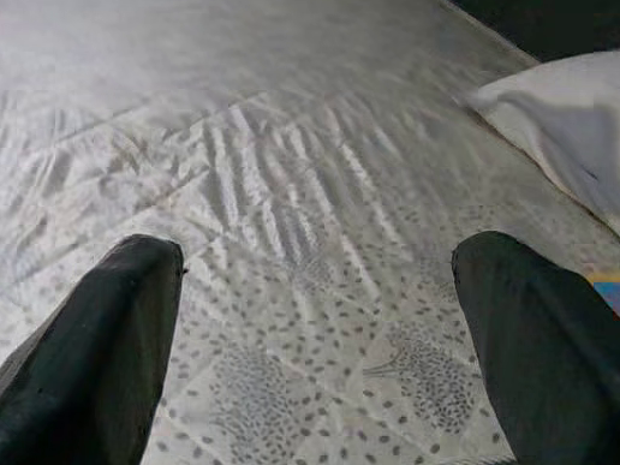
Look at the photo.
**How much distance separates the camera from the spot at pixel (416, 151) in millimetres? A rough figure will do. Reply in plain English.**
The estimated depth of the spot at pixel (416, 151) from the camera is 741 mm.

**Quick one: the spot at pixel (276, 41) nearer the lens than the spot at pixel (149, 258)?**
No.

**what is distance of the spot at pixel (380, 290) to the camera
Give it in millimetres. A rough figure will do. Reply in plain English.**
The photo places the spot at pixel (380, 290) at a depth of 513 mm.

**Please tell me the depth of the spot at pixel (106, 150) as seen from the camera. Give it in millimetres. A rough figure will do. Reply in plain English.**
The spot at pixel (106, 150) is at a depth of 634 mm.

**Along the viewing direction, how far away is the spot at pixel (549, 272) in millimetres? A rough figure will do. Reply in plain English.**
The z-distance from the camera to the spot at pixel (549, 272) is 81 mm.

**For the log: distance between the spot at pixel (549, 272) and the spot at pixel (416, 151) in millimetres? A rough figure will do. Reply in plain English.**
Taking depth into account, the spot at pixel (549, 272) and the spot at pixel (416, 151) are 683 mm apart.

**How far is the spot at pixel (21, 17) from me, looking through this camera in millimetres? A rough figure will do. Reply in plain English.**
The estimated depth of the spot at pixel (21, 17) from the camera is 932 mm.

